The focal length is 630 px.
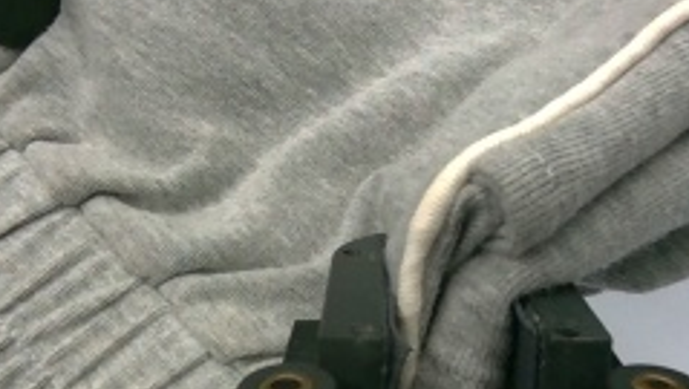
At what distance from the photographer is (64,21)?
0.143m

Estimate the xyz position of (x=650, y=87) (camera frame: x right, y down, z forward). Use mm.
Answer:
(36, -13, 73)

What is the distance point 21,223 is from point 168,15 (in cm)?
4.8

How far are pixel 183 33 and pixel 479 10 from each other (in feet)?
0.186

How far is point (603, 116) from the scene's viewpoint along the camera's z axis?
0.240ft

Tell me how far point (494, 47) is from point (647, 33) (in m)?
0.032

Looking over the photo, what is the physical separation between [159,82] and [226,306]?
1.86 inches

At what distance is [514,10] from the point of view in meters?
0.110

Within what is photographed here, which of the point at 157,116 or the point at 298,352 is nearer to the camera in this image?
the point at 298,352

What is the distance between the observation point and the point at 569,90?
7.7 centimetres

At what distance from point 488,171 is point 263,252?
0.153 feet

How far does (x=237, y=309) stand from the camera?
0.104 m

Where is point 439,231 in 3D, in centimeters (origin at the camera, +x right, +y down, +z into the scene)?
(1.2, 0.5, 7.8)

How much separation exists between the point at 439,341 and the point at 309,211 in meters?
0.036

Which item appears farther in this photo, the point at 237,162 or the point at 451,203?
the point at 237,162

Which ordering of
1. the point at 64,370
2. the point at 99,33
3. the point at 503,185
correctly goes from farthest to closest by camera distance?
1. the point at 99,33
2. the point at 64,370
3. the point at 503,185

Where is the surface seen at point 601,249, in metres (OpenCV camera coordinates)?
(0.033, 0.007, 0.078)

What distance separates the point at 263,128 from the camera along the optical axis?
118 mm

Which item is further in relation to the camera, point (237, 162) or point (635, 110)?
point (237, 162)

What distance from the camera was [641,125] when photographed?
0.073 meters

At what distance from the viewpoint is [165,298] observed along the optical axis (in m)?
0.110

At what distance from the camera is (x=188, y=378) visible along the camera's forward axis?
0.333 ft

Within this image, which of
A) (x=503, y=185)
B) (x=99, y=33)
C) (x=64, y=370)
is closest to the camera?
(x=503, y=185)
